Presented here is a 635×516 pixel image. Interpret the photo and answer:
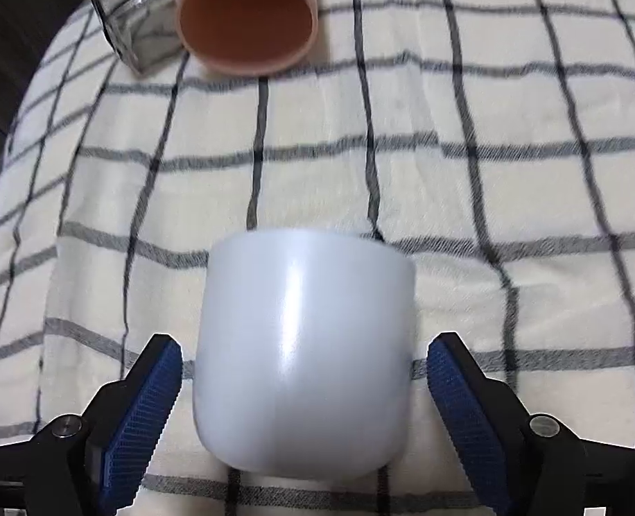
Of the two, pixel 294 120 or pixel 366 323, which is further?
pixel 294 120

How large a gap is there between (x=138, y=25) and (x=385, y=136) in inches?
6.64

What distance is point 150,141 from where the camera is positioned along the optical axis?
0.223 meters

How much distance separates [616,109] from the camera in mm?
173

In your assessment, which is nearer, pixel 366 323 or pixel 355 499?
pixel 366 323

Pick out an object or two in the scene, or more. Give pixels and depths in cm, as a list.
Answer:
- checked cloth (541, 142): 17.7 cm
- white cup (303, 355): 9.5 cm

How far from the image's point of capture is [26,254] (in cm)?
21.4

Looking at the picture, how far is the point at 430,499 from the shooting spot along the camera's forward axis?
0.444 feet

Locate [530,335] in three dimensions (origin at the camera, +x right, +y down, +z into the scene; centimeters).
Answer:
(8.3, 3.1, 15.0)

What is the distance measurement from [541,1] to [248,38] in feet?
0.611

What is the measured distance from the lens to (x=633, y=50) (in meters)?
0.182

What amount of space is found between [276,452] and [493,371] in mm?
94

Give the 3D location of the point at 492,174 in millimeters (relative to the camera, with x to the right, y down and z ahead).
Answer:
(79, -36, 177)

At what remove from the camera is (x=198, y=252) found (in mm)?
191

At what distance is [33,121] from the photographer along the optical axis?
263mm

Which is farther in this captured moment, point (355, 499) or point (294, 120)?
point (294, 120)

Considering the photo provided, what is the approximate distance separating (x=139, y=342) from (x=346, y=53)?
185 millimetres

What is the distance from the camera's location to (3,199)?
0.784 ft
